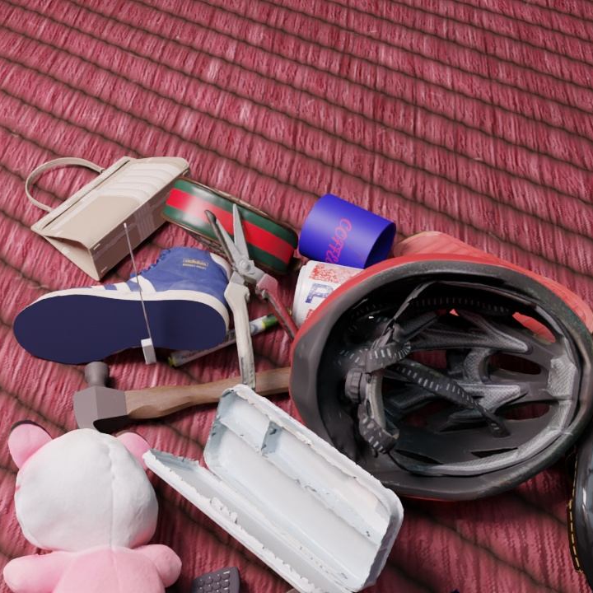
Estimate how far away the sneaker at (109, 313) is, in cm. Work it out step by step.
Opposite edges: (14, 319), (224, 294)
Actual size across the view ≈ 22.7 cm
Size in pixels = √((224 - 14)² + (319 - 294)²) = 211 px
Focal length ≈ 760 px
Depth = focal length × actual size / size in pixels = 760 × 22.7 / 211 = 81.8 cm
